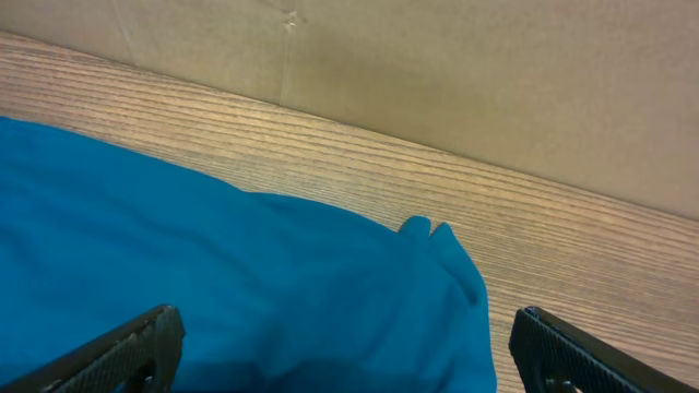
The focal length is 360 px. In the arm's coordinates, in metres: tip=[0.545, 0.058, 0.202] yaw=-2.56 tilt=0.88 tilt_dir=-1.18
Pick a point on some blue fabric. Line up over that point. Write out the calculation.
Blue fabric: at (331, 305)
Going straight down, the gripper lands at: (288, 345)
Error right in the picture ≈ 0.034 m
Error up in the picture ≈ 0.032 m
Picture right, in the arm's axes = (cos(yaw), sin(yaw)) = (cos(-2.56), sin(-2.56)) = (-0.836, -0.549)
Picture up, in the arm's axes = (-sin(yaw), cos(yaw)) = (0.549, -0.836)
Move = error right × picture right + error up × picture up = 0.034 × (-0.836, -0.549) + 0.032 × (0.549, -0.836) = (-0.011, -0.045) m
Goal = tip + move = (0.545, 0.058) + (-0.011, -0.045) = (0.534, 0.013) m
Distance to move = √((-0.011)² + (-0.045)²) = 0.046 m
Already lined up (within 0.02 m)? 0.046 ≥ 0.02, so no
